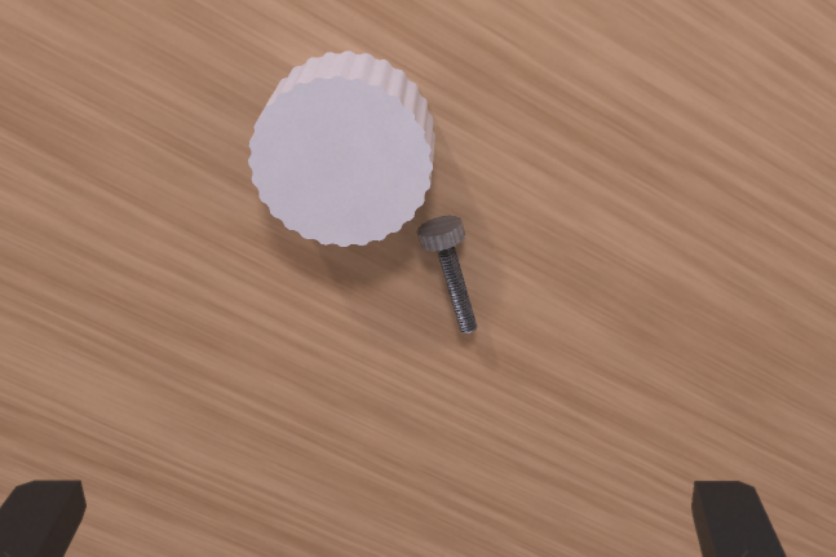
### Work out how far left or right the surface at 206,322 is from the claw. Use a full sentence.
The left/right displacement of the surface at 206,322 relative to the tool tip is 8.4 centimeters left.

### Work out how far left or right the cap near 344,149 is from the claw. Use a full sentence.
The left/right displacement of the cap near 344,149 relative to the tool tip is 3.1 centimeters left.

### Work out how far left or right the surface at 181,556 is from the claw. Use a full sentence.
The left/right displacement of the surface at 181,556 relative to the tool tip is 10.7 centimeters left.

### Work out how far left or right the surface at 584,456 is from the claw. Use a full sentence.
The left/right displacement of the surface at 584,456 relative to the tool tip is 4.3 centimeters right.

